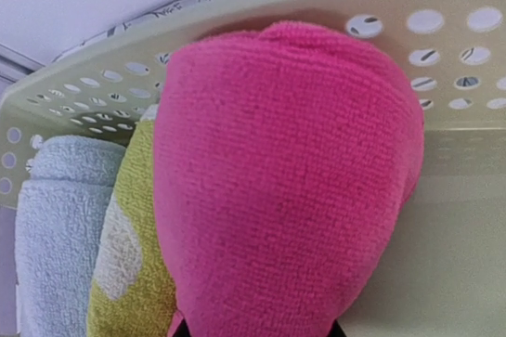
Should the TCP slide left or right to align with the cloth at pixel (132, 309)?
left
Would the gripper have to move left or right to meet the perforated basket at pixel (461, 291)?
right
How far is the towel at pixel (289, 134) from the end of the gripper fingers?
66 millimetres
